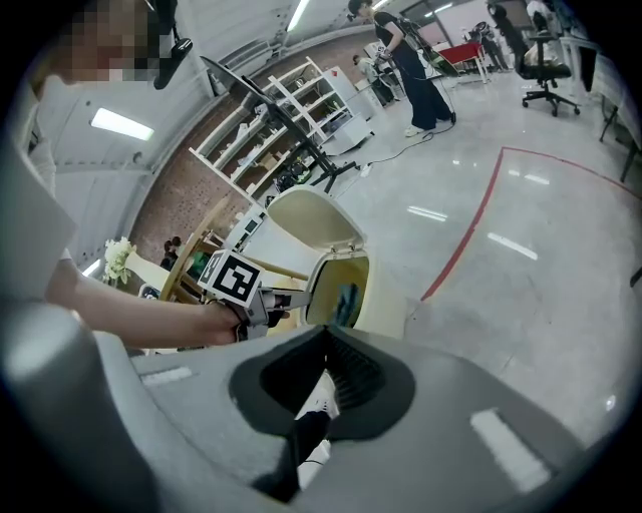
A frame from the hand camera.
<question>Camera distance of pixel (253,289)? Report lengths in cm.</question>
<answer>20.6</answer>
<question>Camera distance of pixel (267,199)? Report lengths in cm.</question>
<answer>234.4</answer>
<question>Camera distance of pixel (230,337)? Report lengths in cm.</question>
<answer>20.0</answer>
